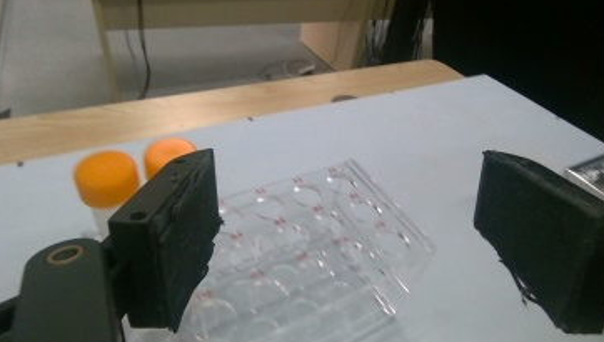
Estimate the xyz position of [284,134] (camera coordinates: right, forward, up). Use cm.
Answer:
(-1.8, 36.9, 3.7)

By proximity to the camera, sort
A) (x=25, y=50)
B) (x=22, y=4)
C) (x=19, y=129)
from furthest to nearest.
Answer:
(x=22, y=4), (x=25, y=50), (x=19, y=129)

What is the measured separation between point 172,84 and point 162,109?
57.43 inches

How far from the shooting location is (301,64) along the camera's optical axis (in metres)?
2.096

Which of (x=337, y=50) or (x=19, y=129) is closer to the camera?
(x=19, y=129)

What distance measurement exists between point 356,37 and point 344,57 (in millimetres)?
151

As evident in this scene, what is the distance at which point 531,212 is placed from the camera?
79 millimetres

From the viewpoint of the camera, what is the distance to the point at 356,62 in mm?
1879

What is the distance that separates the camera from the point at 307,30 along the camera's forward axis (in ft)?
7.370

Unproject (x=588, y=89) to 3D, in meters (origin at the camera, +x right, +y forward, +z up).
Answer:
(0.779, 0.958, 0.223)

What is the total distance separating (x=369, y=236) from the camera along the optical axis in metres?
0.191

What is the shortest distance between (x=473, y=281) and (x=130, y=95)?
1634mm

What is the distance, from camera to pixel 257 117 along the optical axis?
385 millimetres

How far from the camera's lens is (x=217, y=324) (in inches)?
5.83

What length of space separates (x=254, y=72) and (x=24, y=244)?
1803mm

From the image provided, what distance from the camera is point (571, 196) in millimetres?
70

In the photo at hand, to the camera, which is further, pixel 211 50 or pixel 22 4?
pixel 22 4

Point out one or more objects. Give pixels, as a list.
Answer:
- clear rack (324,217)
